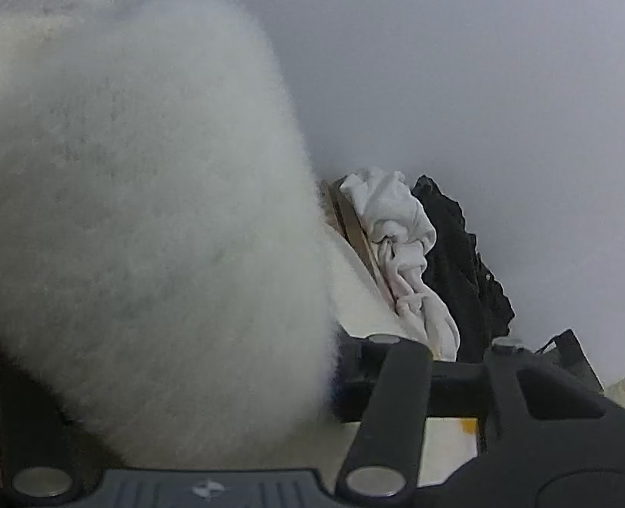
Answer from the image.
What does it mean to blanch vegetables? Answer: Boil briefly, then cool in ice water
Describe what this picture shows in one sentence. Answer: A black gripper is next to a large, fuzzy white object, with a crumpled white cloth and some dark material behind it against a plain pale grey background.
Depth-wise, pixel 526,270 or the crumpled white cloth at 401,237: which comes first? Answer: the crumpled white cloth at 401,237
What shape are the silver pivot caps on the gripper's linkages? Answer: They are round.
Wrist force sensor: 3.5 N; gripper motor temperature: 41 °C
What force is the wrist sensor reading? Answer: The wrist force sensor reads 3.5 N.
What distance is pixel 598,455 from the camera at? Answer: roughly 6.7 centimetres
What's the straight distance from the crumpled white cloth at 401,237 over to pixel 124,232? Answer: roughly 88.5 centimetres
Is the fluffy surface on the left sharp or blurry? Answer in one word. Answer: Blurry
